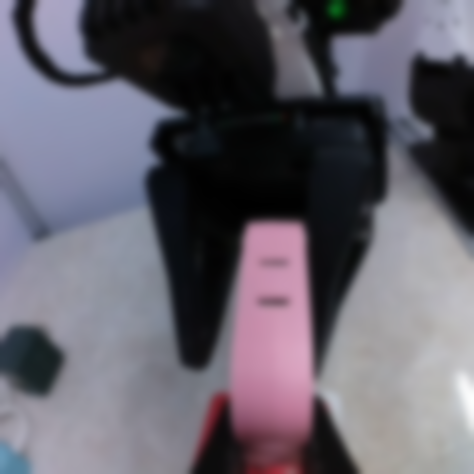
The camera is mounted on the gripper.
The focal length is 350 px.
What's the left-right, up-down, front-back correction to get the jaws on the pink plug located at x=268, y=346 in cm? left: 0.1cm, up: 3.8cm and back: 1.1cm
